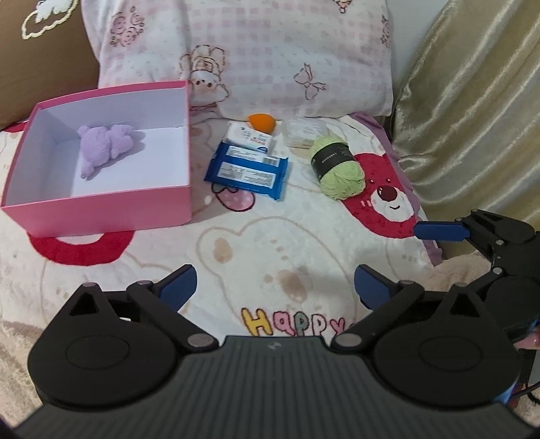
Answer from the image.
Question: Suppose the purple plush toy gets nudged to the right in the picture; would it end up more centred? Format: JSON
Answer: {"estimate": "yes"}

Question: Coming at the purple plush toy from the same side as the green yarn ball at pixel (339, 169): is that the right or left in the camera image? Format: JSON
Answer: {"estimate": "right"}

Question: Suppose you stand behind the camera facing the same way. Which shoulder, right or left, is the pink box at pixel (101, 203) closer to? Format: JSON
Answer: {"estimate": "left"}

